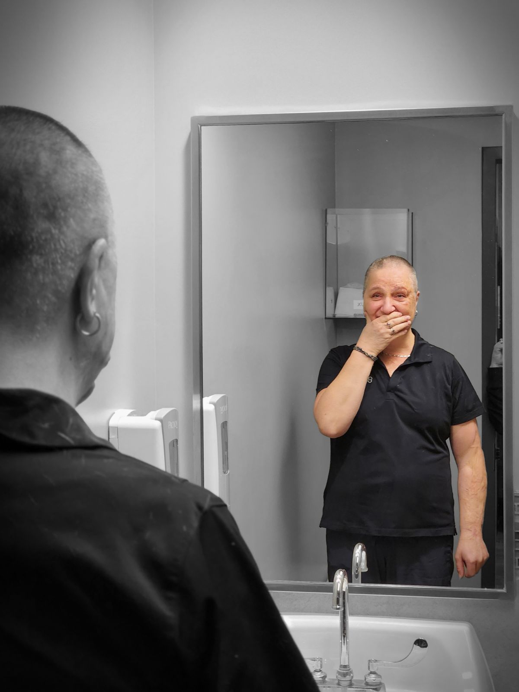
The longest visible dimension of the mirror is 0.91 m.
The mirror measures 0.60 m across.
